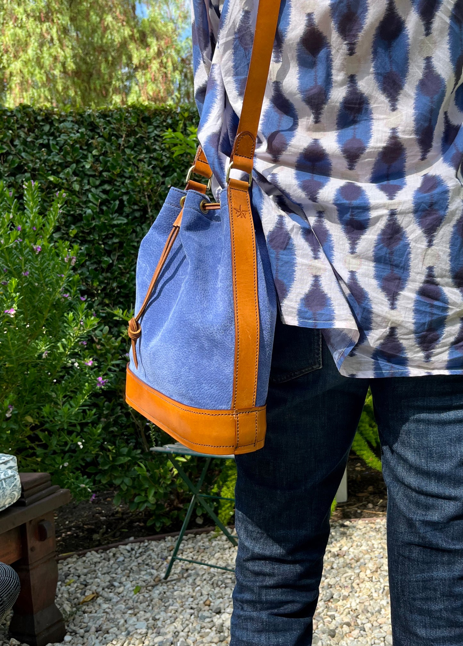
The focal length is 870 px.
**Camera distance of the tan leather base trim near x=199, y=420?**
106.0cm.

